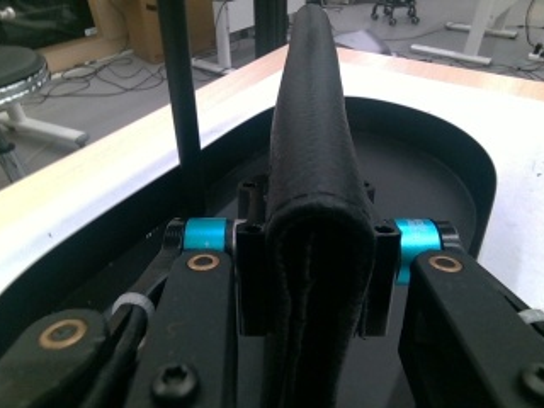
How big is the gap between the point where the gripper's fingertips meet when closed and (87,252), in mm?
112

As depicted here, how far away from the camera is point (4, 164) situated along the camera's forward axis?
0.915 meters

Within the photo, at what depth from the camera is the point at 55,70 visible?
2178 millimetres

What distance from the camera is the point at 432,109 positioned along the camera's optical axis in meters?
0.332

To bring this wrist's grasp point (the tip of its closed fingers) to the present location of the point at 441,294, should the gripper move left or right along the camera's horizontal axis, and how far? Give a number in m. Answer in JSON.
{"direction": "right", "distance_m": 0.020}

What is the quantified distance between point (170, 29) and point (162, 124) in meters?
0.200

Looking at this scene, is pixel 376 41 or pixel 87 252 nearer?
pixel 87 252

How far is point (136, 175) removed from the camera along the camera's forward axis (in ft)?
0.916

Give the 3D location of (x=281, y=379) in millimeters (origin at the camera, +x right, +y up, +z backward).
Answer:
(2, -42, -88)

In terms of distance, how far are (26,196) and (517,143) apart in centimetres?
37.2

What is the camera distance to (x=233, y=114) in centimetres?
33.1

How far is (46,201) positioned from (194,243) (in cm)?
21.9

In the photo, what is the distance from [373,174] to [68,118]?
1.843 meters

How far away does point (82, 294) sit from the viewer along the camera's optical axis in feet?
0.555

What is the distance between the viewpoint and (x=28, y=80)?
783 millimetres

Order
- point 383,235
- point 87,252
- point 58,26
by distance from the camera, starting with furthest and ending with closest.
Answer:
point 58,26 → point 87,252 → point 383,235

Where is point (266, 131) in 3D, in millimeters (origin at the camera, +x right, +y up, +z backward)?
(-4, 52, -267)

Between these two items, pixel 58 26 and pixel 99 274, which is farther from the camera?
pixel 58 26

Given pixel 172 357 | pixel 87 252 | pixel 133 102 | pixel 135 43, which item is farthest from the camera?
pixel 135 43

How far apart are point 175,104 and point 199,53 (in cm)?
238.9

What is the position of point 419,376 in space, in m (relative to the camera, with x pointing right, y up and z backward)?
(0.029, -0.034, -0.073)

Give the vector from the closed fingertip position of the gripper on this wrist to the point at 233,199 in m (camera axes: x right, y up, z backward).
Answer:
(-0.033, 0.010, -0.120)

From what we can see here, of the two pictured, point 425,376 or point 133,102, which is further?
point 133,102

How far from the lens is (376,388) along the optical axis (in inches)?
5.59

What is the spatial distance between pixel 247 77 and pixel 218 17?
1730 mm

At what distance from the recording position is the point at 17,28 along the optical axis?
198.3 centimetres

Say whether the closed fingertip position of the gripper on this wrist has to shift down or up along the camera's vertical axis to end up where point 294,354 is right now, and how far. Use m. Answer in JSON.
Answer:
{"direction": "down", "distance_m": 0.026}
